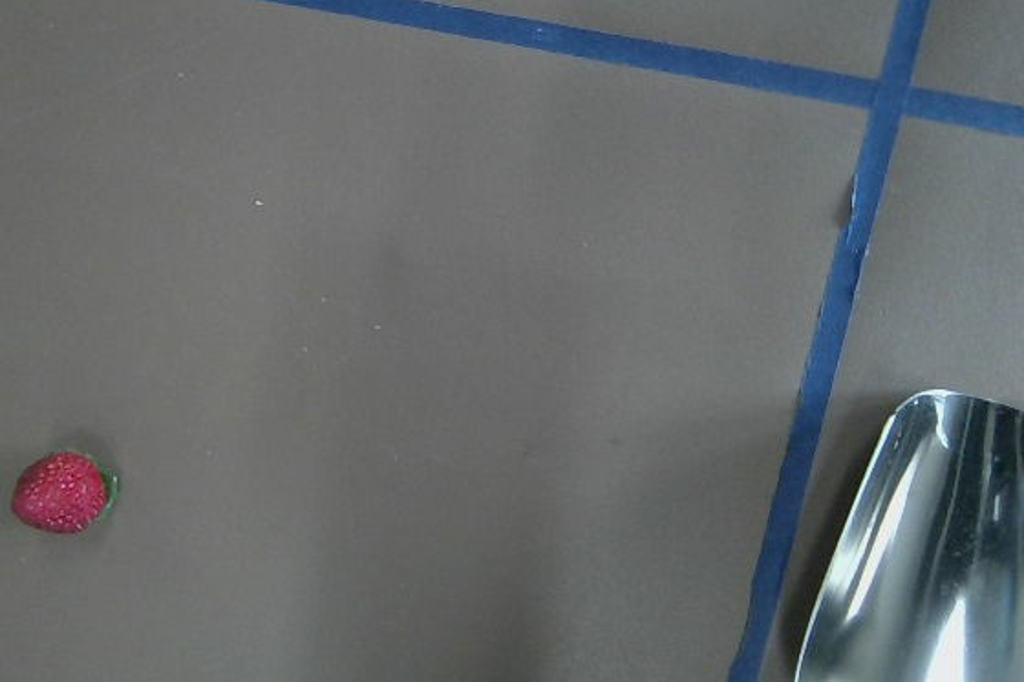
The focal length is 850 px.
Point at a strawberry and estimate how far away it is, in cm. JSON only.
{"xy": [63, 494], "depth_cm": 31.4}
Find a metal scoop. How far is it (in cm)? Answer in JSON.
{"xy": [911, 655], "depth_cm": 27.4}
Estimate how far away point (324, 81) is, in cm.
31.9
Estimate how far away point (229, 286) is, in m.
0.327
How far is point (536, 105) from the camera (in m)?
0.307
